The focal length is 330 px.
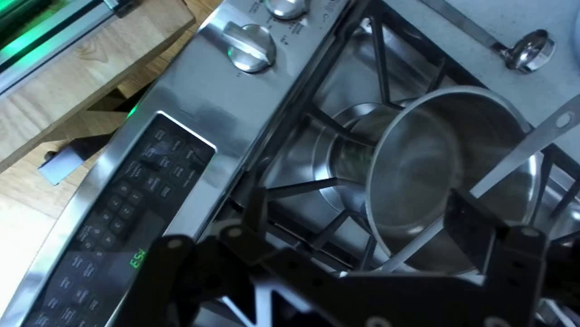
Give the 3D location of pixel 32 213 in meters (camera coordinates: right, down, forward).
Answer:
(-0.974, 0.181, 1.244)

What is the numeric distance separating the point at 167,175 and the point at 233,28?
0.586 feet

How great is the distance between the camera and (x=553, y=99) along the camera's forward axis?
0.47 metres

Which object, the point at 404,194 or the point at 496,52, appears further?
the point at 496,52

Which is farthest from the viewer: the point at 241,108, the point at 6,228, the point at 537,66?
the point at 6,228

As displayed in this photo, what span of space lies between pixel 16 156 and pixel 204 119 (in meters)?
0.40

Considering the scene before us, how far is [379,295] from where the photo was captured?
88mm

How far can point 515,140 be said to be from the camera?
315mm

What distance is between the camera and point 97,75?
52.9 centimetres

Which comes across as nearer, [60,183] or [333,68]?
[333,68]

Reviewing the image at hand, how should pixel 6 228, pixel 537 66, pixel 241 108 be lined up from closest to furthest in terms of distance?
pixel 241 108 < pixel 537 66 < pixel 6 228

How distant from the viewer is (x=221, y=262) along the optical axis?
112 millimetres

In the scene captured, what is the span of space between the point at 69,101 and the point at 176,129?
10.63 inches

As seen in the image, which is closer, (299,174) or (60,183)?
(299,174)

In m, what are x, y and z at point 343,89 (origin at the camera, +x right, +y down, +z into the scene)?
(0.067, -0.099, 0.439)

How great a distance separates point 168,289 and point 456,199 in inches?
4.92

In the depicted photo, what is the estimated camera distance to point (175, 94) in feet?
1.26

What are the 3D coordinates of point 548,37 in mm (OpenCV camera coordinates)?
(317, -158, 413)

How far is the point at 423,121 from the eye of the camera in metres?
0.38

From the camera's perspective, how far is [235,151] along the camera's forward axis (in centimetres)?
37.5

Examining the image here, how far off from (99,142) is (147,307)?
1.32 metres

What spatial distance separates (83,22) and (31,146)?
231mm

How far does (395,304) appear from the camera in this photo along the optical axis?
3.35 inches
